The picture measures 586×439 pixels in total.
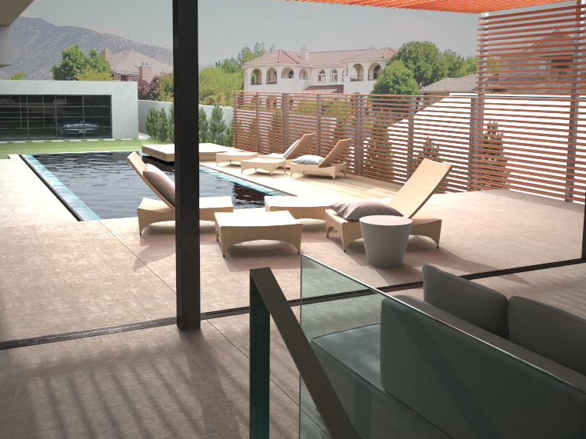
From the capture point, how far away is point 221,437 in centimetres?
309

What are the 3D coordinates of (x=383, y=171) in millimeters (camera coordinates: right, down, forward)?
(1840, -989, 13804)

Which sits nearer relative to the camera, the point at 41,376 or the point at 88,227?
the point at 41,376

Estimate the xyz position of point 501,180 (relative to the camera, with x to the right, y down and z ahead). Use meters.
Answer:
(3.30, -0.62, 10.73)

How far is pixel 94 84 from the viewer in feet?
105

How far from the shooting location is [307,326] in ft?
7.71

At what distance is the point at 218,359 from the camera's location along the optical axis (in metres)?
3.95

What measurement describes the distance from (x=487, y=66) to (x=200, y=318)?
26.2 ft

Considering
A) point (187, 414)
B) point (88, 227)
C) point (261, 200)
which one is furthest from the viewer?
point (261, 200)

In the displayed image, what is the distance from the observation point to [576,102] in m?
9.38

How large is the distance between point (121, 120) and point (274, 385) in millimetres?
30974

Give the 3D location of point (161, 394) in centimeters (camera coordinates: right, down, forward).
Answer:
(-67, 88, 351)

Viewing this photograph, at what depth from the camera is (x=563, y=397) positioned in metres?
1.36

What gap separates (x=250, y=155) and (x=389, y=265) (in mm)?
10361

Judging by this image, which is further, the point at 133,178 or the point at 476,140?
the point at 133,178

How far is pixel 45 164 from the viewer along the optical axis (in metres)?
16.2

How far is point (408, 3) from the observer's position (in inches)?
377

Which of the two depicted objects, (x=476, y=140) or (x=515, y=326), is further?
(x=476, y=140)

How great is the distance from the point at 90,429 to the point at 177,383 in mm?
583

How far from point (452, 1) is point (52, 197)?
23.3 feet

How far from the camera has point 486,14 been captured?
35.4 ft

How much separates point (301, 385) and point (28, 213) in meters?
8.54

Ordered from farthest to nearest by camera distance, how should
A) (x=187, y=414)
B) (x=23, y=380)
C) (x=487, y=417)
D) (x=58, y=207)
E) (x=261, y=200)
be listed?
(x=261, y=200), (x=58, y=207), (x=23, y=380), (x=187, y=414), (x=487, y=417)
